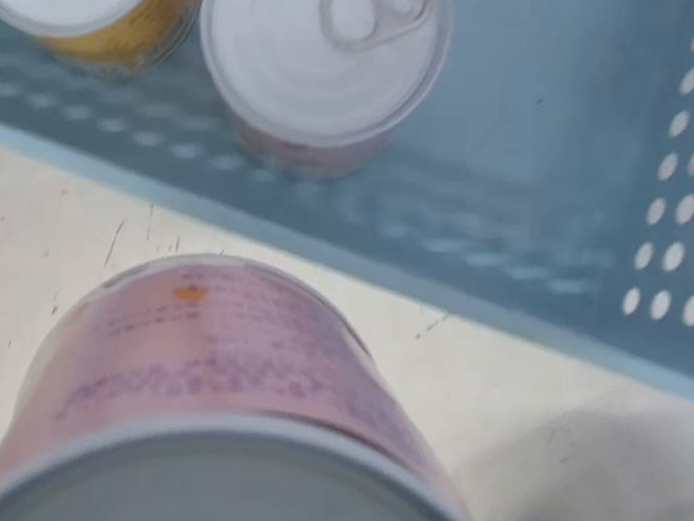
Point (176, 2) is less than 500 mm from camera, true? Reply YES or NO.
YES.
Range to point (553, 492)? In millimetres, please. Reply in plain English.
It's about 275 mm away.
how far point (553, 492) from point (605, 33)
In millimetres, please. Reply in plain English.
Estimated: 162 mm.
